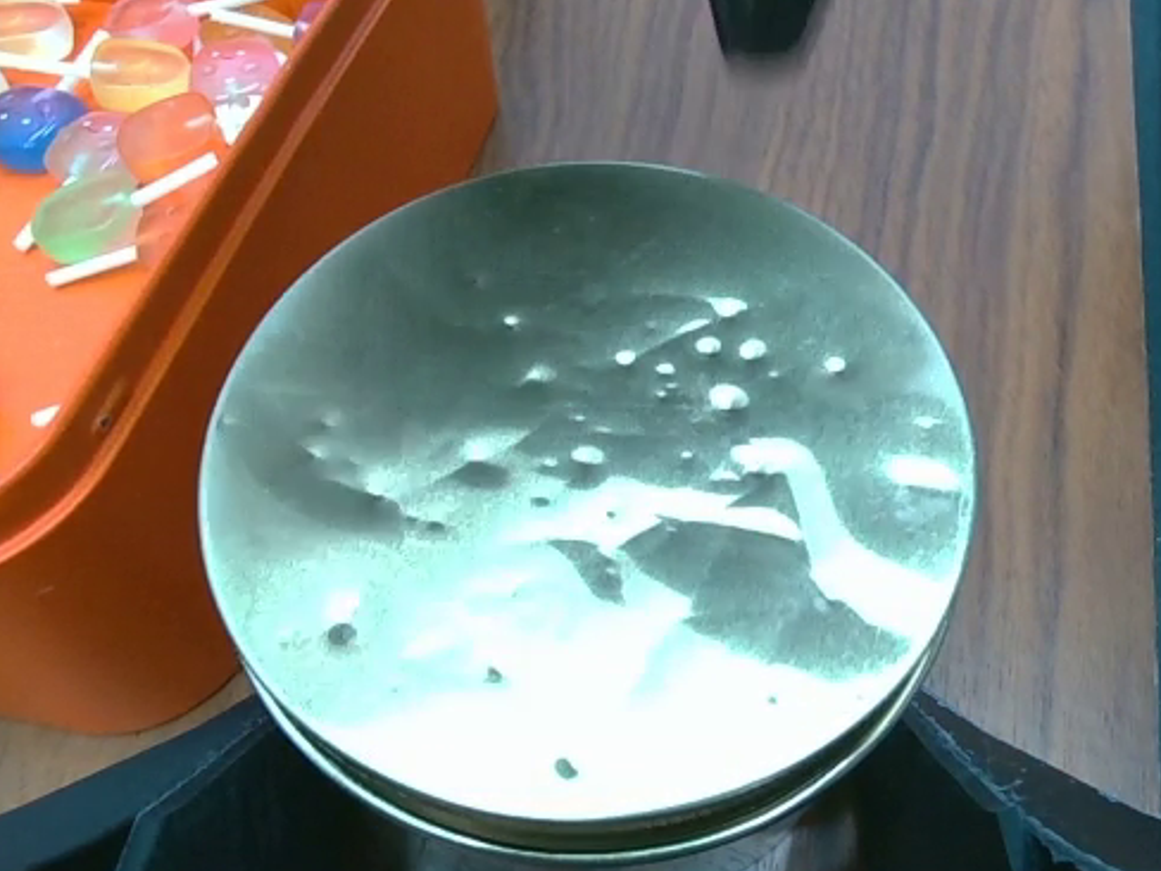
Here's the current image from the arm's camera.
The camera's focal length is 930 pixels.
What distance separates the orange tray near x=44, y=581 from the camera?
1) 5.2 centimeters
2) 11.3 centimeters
2

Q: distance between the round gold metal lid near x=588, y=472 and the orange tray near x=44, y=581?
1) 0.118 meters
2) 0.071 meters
2

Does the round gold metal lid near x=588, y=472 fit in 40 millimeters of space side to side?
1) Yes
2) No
2

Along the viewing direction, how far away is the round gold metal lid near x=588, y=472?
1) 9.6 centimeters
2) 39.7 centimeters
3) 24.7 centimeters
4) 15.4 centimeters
1

